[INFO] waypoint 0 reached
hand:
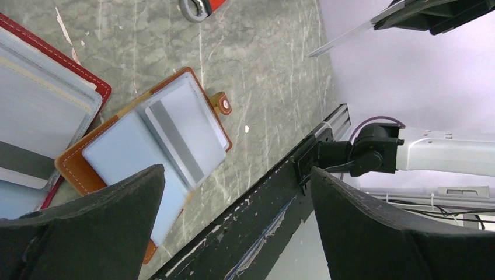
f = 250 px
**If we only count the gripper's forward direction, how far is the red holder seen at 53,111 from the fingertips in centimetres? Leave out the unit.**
2.7

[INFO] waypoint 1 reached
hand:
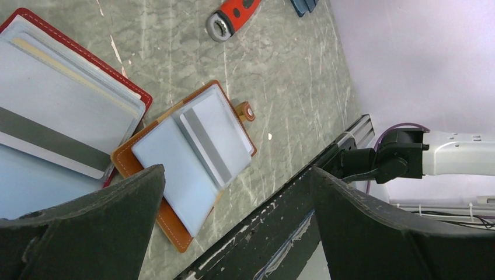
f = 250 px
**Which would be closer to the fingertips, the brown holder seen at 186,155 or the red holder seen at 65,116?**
brown holder

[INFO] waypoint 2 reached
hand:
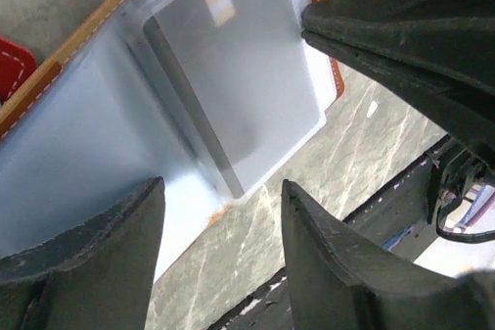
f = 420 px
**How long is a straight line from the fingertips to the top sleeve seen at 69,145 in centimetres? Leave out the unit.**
5.8

